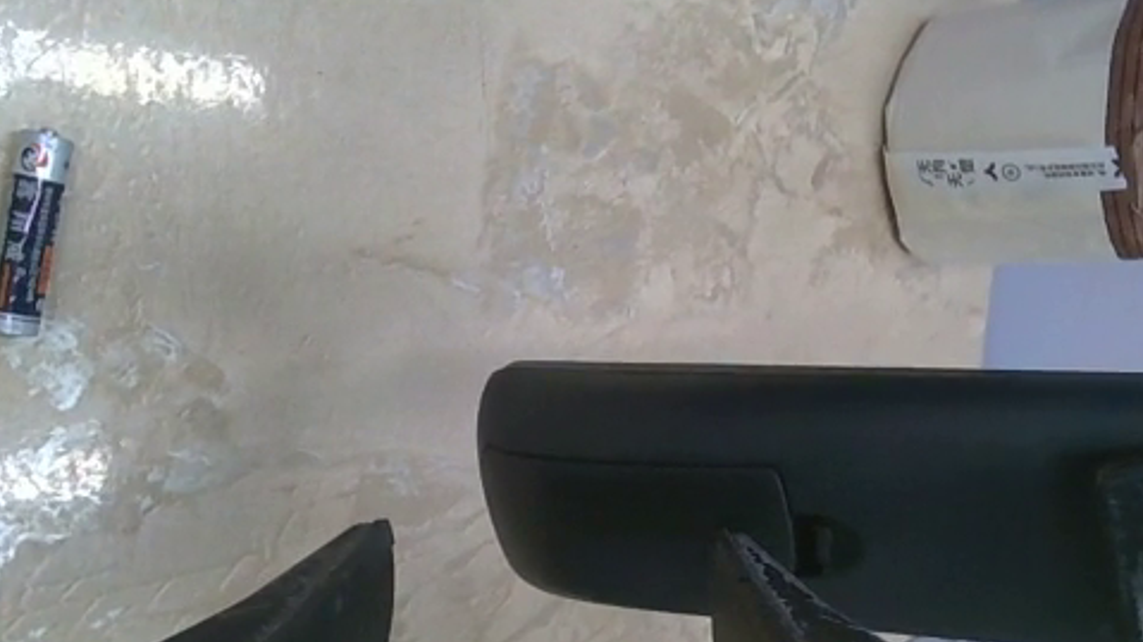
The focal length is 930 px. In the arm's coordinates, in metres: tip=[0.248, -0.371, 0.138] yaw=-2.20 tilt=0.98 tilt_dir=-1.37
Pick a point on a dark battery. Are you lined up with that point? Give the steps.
Dark battery: at (41, 170)
Spot straight below the gripper: (208, 431)
Gap right in the image ≈ -0.035 m
Gap up in the image ≈ 0.062 m
Image right, in the arm's axes = (cos(yaw), sin(yaw)) = (cos(-2.20), sin(-2.20)) = (-0.589, -0.808)
Image up, in the arm's axes = (-sin(yaw), cos(yaw)) = (0.808, -0.589)
Move = gap right × image right + gap up × image up = -0.035 × (-0.589, -0.808) + 0.062 × (0.808, -0.589) = (0.071, -0.008) m
Goal = tip + move = (0.248, -0.371) + (0.071, -0.008) = (0.319, -0.379) m
Length of the move = √(0.071² + (-0.008)²) = 0.071 m
Lined up (within 0.02 m)? 0.071 ≥ 0.02, so no
